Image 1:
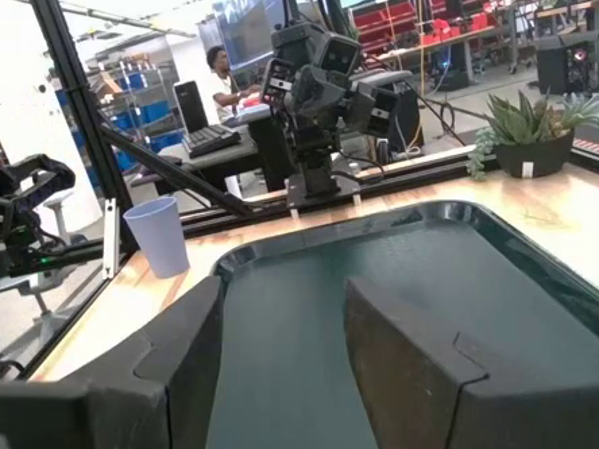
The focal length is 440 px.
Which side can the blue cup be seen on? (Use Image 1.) left
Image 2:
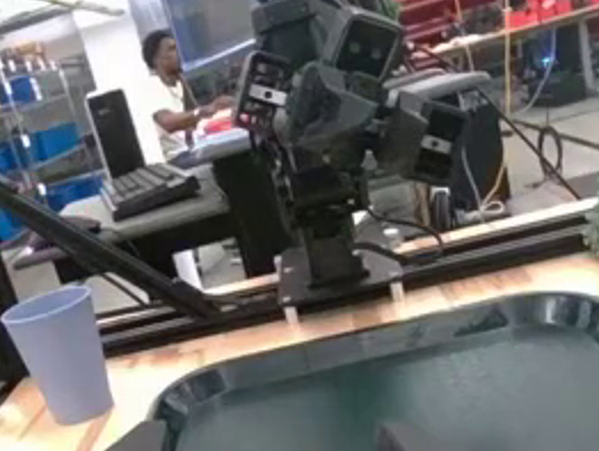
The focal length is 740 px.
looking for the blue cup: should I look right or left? left
